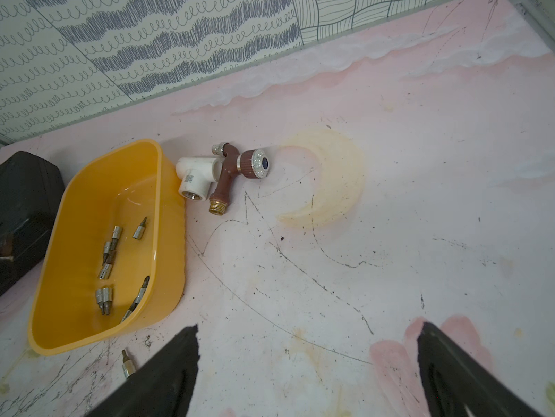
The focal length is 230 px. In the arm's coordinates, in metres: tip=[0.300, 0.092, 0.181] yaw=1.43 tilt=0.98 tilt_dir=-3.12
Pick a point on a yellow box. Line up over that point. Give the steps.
Yellow box: at (124, 188)
Going straight down, the gripper lands at: (344, 339)
Gap right in the image ≈ -0.353 m
Gap up in the image ≈ 0.204 m
Image right, in the arm's axes = (cos(yaw), sin(yaw)) = (cos(1.43), sin(1.43)) = (0.140, 0.990)
Image up, in the arm's axes = (-sin(yaw), cos(yaw)) = (-0.990, 0.140)
Move = gap right × image right + gap up × image up = -0.353 × (0.140, 0.990) + 0.204 × (-0.990, 0.140) = (-0.251, -0.321) m
Target = tip + move = (0.300, 0.092) + (-0.251, -0.321) = (0.049, -0.229) m
Distance to move = √((-0.251)² + (-0.321)²) = 0.407 m
Lined up to begin with (within 0.02 m)? 0.407 ≥ 0.02, so no
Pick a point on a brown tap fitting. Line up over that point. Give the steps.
Brown tap fitting: at (249, 164)
Going straight down, the gripper lands at: (344, 339)
Gap right in the image ≈ -0.109 m
Gap up in the image ≈ 0.192 m
Image right, in the arm's axes = (cos(yaw), sin(yaw)) = (cos(1.43), sin(1.43)) = (0.140, 0.990)
Image up, in the arm's axes = (-sin(yaw), cos(yaw)) = (-0.990, 0.140)
Move = gap right × image right + gap up × image up = -0.109 × (0.140, 0.990) + 0.192 × (-0.990, 0.140) = (-0.205, -0.081) m
Target = tip + move = (0.300, 0.092) + (-0.205, -0.081) = (0.095, 0.011) m
Distance to move = √((-0.205)² + (-0.081)²) = 0.220 m
Lined up to begin with (within 0.02 m)? 0.220 ≥ 0.02, so no
